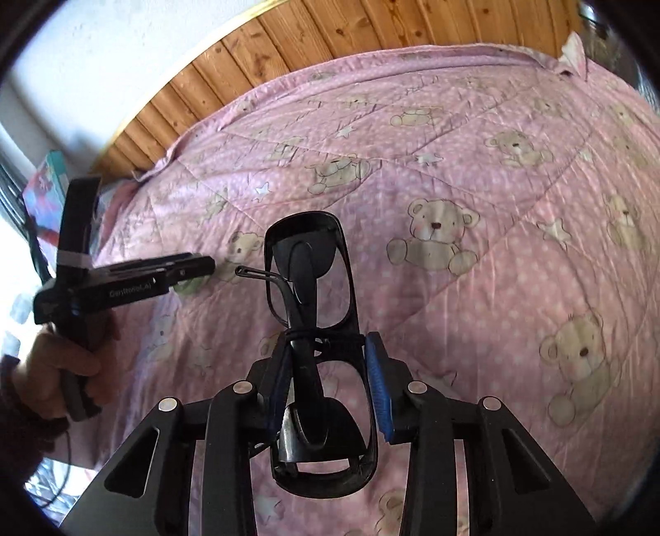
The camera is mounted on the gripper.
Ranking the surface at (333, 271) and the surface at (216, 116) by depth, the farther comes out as the surface at (216, 116).
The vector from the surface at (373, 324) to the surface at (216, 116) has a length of 59.1 centimetres.
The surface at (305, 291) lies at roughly 12.4 centimetres from the camera.
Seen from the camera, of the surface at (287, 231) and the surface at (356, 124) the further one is the surface at (356, 124).
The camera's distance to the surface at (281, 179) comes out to 26.9 centimetres.
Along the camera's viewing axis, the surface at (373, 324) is 14.7 centimetres out.
